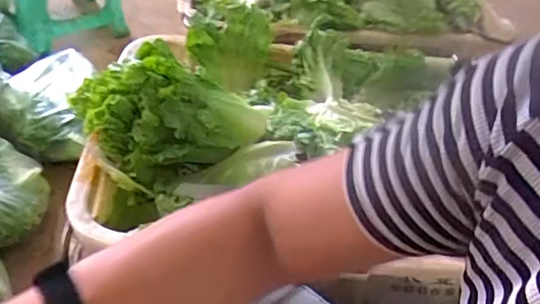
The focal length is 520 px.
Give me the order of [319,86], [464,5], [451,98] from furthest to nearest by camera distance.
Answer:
[464,5] > [319,86] > [451,98]

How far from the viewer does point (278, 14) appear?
1.045 meters

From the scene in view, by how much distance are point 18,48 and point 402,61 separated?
91.5cm

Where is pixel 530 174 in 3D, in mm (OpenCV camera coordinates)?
(110, 9, 220)

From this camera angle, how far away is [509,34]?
42.62 inches

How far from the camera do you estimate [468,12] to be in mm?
1203

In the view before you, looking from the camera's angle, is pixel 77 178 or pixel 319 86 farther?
pixel 319 86

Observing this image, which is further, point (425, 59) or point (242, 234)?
point (425, 59)

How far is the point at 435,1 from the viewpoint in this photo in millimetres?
1186

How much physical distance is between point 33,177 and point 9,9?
0.629 m

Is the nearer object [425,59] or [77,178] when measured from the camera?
[77,178]

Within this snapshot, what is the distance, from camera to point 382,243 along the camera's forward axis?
297 millimetres

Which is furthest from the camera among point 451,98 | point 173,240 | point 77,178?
point 77,178

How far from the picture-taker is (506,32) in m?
1.078

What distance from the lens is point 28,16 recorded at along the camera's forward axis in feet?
4.650

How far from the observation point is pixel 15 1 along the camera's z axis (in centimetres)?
137.9

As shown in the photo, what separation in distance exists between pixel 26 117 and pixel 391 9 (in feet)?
2.572

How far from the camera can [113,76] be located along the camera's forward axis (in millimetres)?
614

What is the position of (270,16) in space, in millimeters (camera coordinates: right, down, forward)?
(1, -273, 1049)

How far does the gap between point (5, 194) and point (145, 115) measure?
459mm

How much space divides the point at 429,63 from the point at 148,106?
55.1 centimetres

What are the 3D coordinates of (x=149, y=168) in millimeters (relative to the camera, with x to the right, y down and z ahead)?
(-154, 22, 668)

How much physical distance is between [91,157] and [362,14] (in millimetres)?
631
